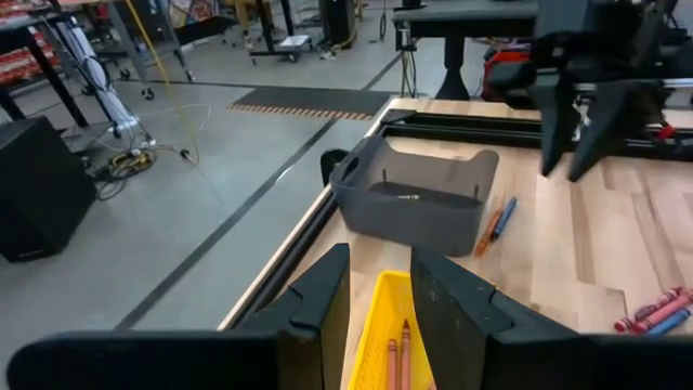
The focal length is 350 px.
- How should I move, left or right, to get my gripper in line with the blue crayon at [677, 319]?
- right
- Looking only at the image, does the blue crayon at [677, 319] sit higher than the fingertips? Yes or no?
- no
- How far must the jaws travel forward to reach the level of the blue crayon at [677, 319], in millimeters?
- ~175 millimeters
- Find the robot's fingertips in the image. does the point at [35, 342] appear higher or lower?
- lower
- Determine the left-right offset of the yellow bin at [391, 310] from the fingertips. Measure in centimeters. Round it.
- right: 3 centimeters
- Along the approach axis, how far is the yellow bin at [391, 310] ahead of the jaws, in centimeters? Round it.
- ~21 centimeters
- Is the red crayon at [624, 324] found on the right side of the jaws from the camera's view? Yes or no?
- yes
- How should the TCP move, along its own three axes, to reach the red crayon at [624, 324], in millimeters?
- right: 251 millimeters / down: 171 millimeters / forward: 175 millimeters
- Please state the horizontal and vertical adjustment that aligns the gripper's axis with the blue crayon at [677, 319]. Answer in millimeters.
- right: 299 millimeters / down: 164 millimeters
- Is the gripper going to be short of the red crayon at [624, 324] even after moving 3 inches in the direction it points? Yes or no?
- yes
